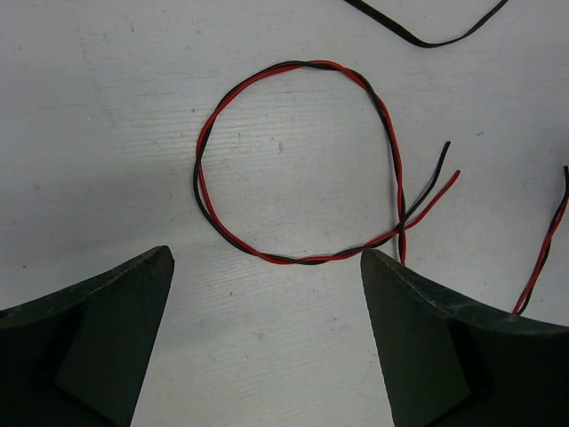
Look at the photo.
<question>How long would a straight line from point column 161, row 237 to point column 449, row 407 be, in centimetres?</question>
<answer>21.3</answer>
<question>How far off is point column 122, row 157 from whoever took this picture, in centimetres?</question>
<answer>23.5</answer>
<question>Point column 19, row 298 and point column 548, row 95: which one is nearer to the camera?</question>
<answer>point column 19, row 298</answer>
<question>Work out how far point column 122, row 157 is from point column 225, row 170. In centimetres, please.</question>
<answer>7.1</answer>
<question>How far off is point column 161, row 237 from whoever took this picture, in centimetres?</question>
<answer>24.9</answer>
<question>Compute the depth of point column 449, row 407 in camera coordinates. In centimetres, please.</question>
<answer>7.5</answer>
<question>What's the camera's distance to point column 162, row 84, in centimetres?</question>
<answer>23.7</answer>
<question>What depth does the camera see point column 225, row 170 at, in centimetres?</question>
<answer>25.7</answer>
